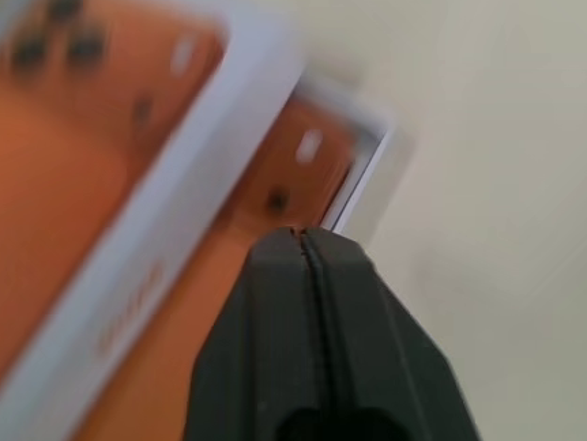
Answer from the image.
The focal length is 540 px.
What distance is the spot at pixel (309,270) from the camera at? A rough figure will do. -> The camera is 8 cm from the spot at pixel (309,270).
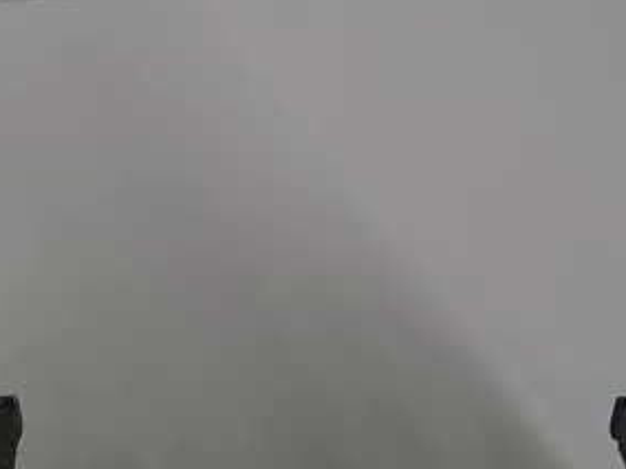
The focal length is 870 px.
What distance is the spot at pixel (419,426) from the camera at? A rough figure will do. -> The camera is 17 cm from the spot at pixel (419,426).
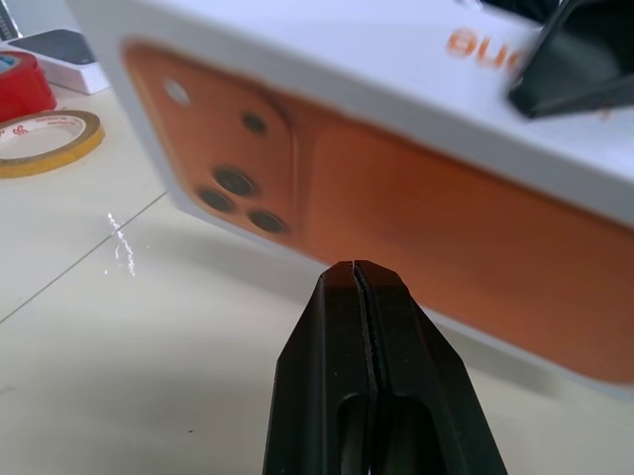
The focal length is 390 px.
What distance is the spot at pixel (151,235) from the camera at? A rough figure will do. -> The camera is 25 cm from the spot at pixel (151,235).
